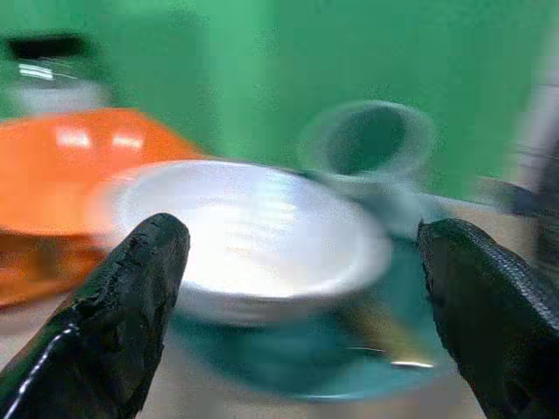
[request] Distance of the spot at pixel (28, 312) from the lens? Roughly is fine.
[reply] About 247 mm
[request] Check if the spot at pixel (387, 192) is closer to camera than the spot at pixel (428, 232).
[reply] No
[request] please estimate depth for the spot at pixel (131, 325)
Roughly is fine.
[reply] About 65 mm
[request] Which of the spot at pixel (251, 87) and the spot at pixel (492, 383) is at the greater distance from the camera?
[reply] The spot at pixel (251, 87)
[request] Work out how far the spot at pixel (137, 380) is from the camera's viewpoint. Roughly is fine.
[reply] About 67 mm
[request] Length of the straight line joining the spot at pixel (492, 383) and the spot at pixel (131, 325)? Roughly is fine.
[reply] About 70 mm
